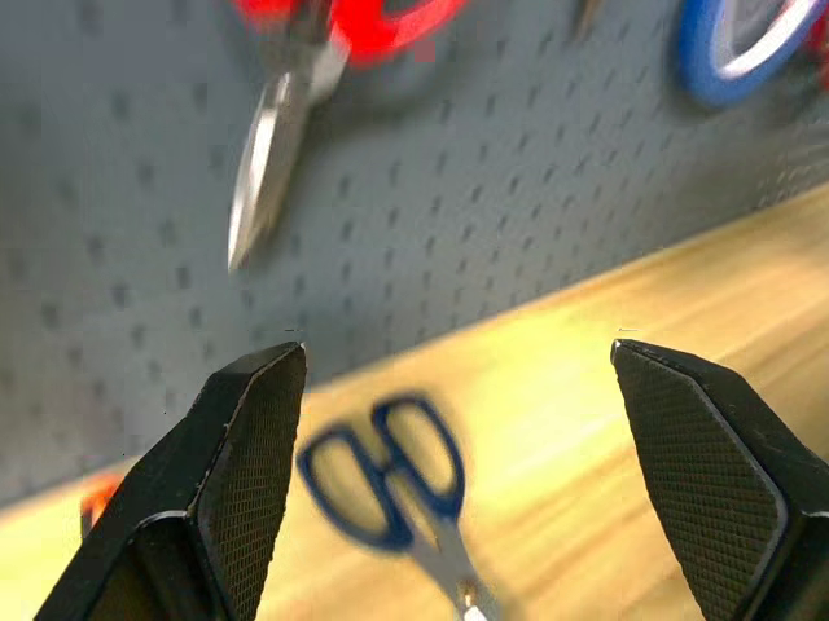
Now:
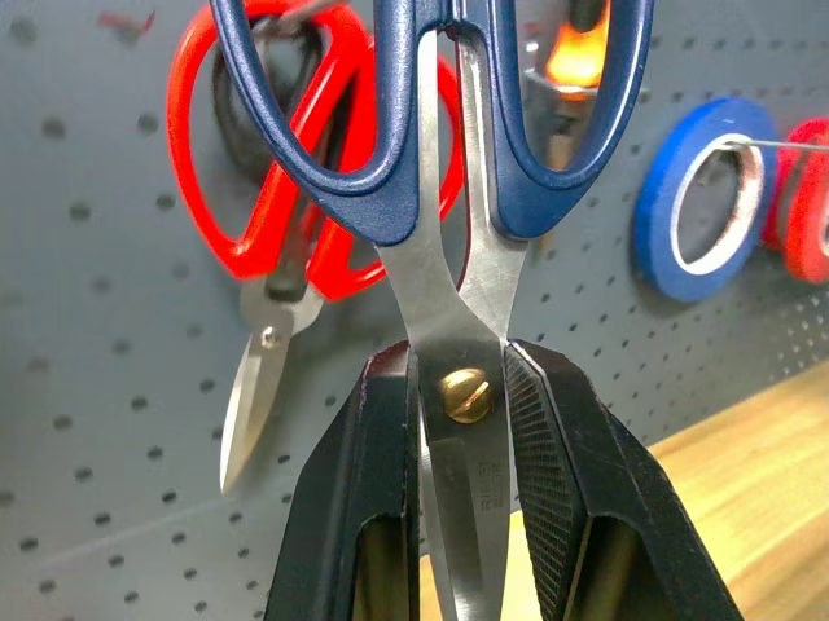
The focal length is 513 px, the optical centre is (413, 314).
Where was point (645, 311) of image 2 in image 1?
[669, 113]
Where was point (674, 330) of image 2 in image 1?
[689, 140]
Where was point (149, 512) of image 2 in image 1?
[164, 284]
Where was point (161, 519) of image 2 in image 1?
[176, 292]
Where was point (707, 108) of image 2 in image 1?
out of view
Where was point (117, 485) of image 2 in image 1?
[130, 258]
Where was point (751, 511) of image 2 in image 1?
[722, 317]
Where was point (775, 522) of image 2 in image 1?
[741, 327]
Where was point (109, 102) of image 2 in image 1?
out of view
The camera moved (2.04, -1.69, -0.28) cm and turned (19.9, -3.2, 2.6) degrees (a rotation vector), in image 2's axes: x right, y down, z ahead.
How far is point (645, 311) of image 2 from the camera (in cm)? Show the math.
Same point in image 1: (669, 113)
Lens distortion: small
Without the rotation = (669, 113) rotated by (-19.9, 3.2, -2.6) degrees = (680, 287)
Disparity in x = 680 - 645 = 35 px
Pixels from centre = 680 - 413 = 267 px
Depth = (focal length * move right - pixels from centre * move ahead) / disparity = (513 * 2.04 - 267 * (-0.28)) / 35 = (1046.52 - (-74.76)) / 35 = 1121.28 / 35 = 32.0 cm
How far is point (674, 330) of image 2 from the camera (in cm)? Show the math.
Same point in image 1: (689, 140)
Lens distortion: small
Without the rotation = (689, 140) rotated by (-19.9, 3.2, -2.6) degrees = (706, 310)
Disparity in x = 706 - 674 = 32 px
Pixels from centre = 706 - 413 = 293 px
Depth = (focal length * move right - pixels from centre * move ahead) / disparity = (513 * 2.04 - 293 * (-0.28)) / 32 = (1046.52 - (-82.04)) / 32 = 1128.56 / 32 = 35.3 cm
